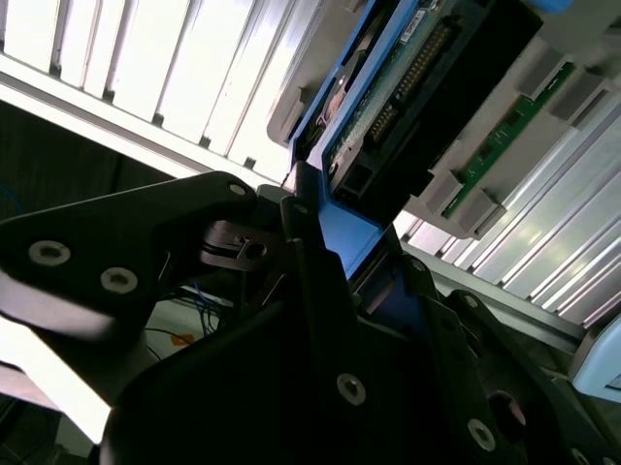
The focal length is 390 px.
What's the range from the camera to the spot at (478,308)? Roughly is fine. around 11 cm
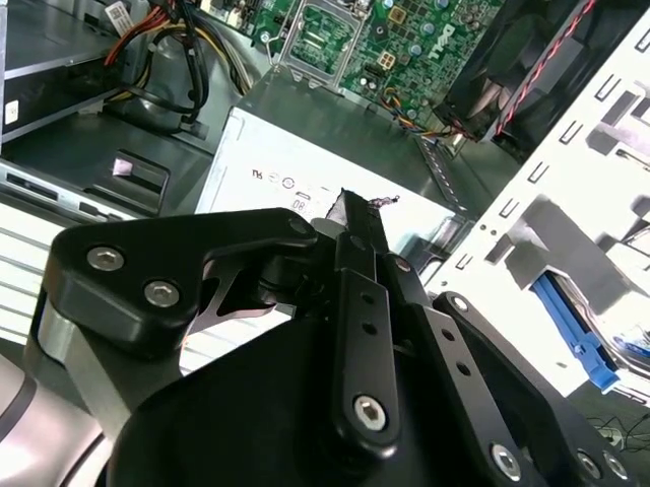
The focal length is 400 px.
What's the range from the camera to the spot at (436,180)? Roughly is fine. around 26 cm
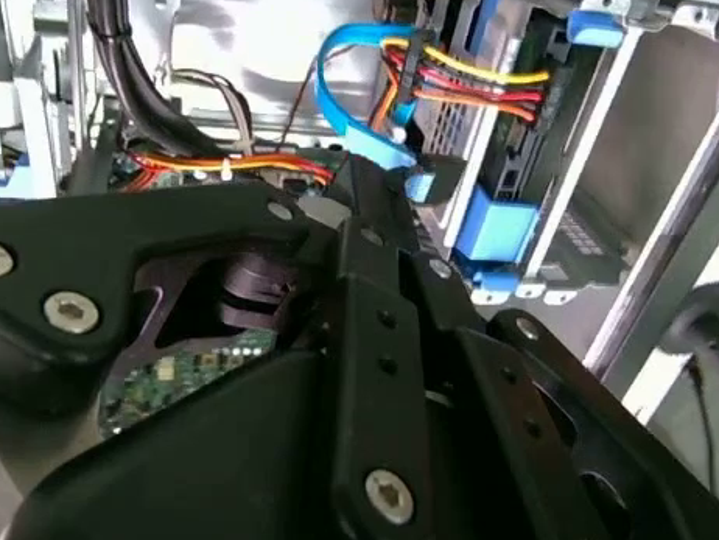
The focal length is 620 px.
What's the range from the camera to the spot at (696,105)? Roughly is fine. around 26 cm
